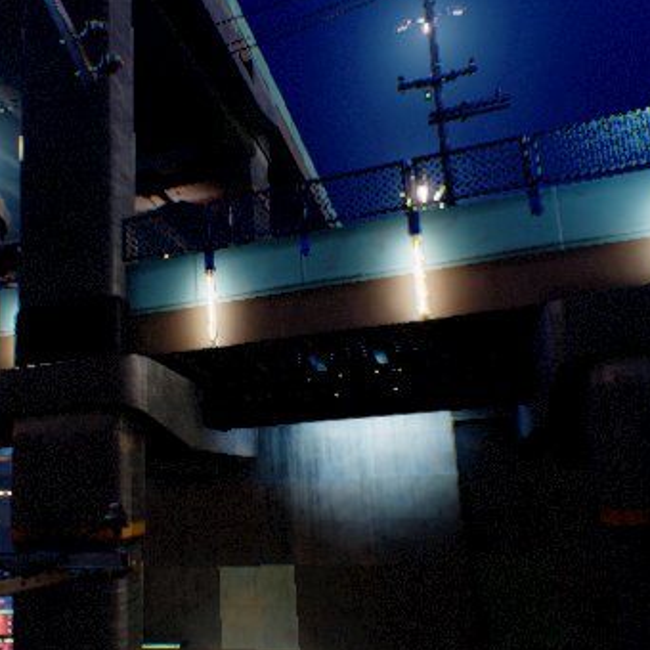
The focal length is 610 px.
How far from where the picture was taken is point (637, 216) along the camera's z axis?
45.4 feet

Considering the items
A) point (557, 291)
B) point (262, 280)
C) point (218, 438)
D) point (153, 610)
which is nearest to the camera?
point (557, 291)

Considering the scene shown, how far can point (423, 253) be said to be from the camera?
14568 millimetres

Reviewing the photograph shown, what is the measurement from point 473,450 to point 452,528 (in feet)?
12.0

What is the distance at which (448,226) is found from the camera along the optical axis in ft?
47.9

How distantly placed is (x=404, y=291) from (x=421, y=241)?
3.95ft

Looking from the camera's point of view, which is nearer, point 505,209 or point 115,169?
point 505,209

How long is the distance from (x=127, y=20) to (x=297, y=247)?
9.42m

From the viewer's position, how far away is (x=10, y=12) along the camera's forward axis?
76.5 ft

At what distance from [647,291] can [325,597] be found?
1490 cm

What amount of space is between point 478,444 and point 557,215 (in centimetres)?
1194

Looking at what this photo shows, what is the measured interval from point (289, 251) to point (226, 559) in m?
13.3

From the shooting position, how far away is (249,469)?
75.9ft

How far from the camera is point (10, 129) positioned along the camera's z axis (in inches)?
1182

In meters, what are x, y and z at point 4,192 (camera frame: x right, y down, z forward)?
(-18.36, -7.47, 33.62)

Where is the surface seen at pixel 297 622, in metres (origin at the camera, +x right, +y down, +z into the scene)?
(-1.05, 10.90, 21.39)

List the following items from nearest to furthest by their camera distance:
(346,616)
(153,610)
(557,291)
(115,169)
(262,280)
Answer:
(557,291) < (262,280) < (115,169) < (346,616) < (153,610)

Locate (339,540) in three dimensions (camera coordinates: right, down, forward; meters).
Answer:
(0.45, 7.91, 21.83)

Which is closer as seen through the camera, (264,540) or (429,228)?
(429,228)

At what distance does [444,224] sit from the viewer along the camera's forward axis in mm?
14632

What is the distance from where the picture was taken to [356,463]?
882 inches

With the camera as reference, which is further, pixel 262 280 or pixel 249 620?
pixel 249 620

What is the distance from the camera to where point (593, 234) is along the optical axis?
13.9 m
